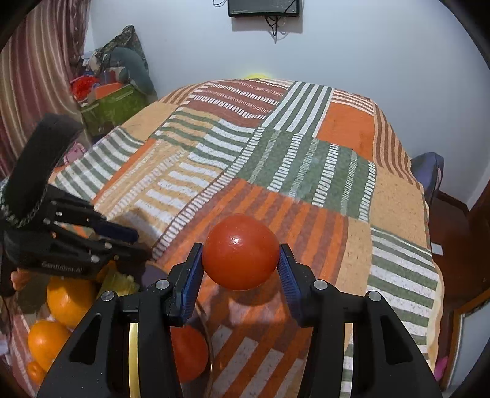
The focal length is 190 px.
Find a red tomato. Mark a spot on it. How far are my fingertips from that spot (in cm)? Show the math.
Where the fingertips would meet: at (241, 255), depth ~ 12.9 cm
Red tomato: at (240, 250), depth ~ 9.7 cm
Forward = object depth - fingertip depth = 9.7 - 12.9 = -3.2 cm
Right of the fingertips ~ 0.0 cm
Down from the fingertips ~ -1.2 cm
Distance = sqrt(forward**2 + right**2 + down**2) = sqrt((-3.2)**2 + 0.0**2 + (-1.2)**2) = 3.4 cm
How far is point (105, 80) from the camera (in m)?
0.929
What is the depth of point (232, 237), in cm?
10.0
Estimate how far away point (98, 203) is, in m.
0.255
